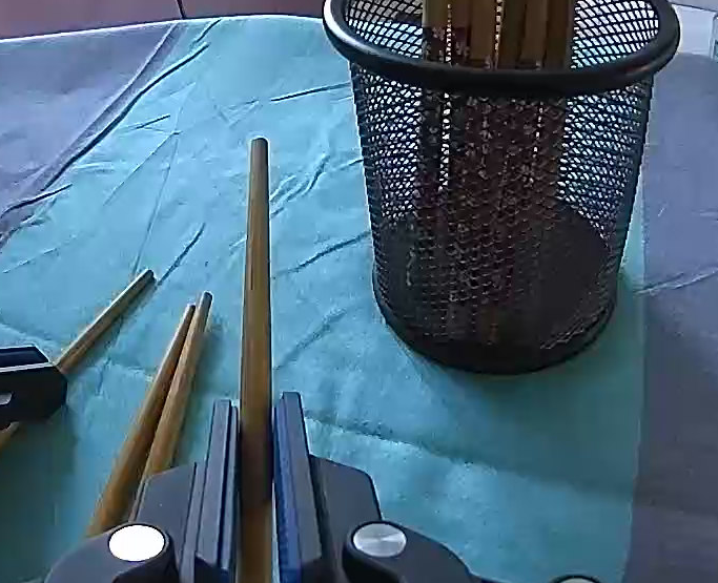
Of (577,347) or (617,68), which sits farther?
(577,347)

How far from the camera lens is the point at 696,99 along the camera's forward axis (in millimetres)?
257

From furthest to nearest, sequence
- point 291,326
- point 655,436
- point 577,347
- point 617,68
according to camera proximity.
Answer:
point 291,326 > point 577,347 > point 655,436 > point 617,68

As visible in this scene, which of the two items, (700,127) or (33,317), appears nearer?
(33,317)

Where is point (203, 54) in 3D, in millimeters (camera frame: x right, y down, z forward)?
(-83, -131, 331)

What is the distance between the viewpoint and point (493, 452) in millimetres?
166

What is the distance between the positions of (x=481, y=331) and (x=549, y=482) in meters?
0.04

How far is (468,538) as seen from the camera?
0.491ft

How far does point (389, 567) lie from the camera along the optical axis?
76 millimetres

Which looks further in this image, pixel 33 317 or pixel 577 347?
pixel 33 317

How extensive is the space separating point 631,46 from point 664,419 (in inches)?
3.96

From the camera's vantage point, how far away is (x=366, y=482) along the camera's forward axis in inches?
3.81

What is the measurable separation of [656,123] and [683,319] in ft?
0.35

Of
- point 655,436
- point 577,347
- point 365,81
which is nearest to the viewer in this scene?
point 365,81

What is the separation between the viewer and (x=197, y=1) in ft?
3.68

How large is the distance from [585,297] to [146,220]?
168mm

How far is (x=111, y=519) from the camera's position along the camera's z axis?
0.512 feet

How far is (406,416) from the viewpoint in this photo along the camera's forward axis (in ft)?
0.58

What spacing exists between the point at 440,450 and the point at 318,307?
65 millimetres

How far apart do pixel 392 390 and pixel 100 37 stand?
1.031 feet

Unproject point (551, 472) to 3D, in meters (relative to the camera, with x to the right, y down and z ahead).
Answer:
(0.051, 0.047, 0.160)

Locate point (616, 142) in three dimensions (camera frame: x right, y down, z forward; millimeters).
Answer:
(59, -32, 135)

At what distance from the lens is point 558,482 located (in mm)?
158
